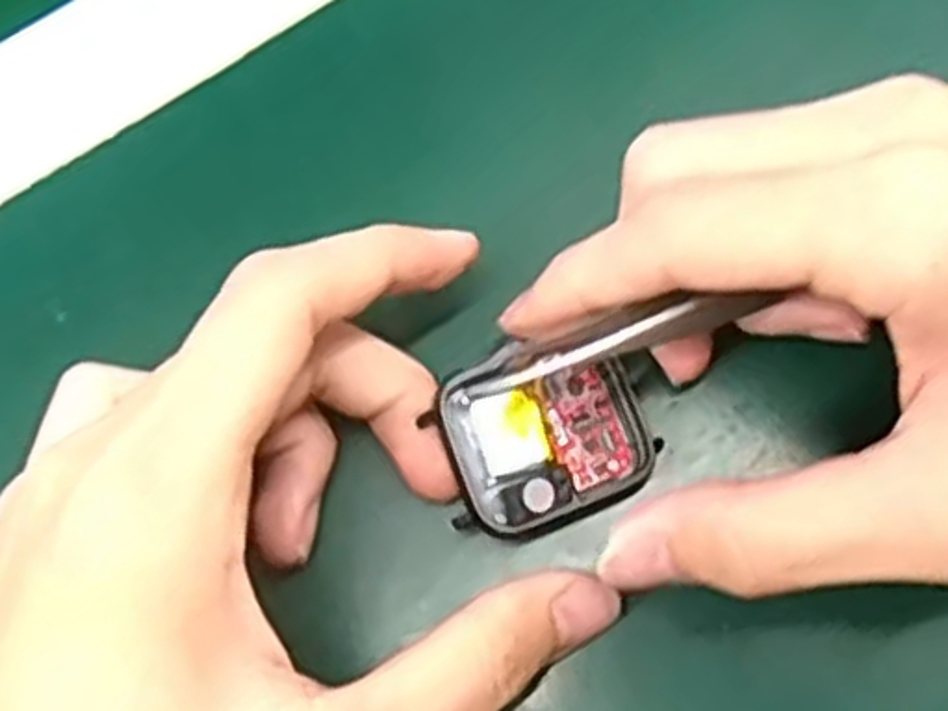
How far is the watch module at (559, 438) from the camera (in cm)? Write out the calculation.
Edge pixels: (445, 448), (663, 448)
Physical span ≈ 4.8 cm
Span in pixels = 663 - 445 = 218 px
Focal length ≈ 1150 px
Depth = focal length * physical span / span in pixels = 1150 * 4.8 / 218 = 25.3 cm
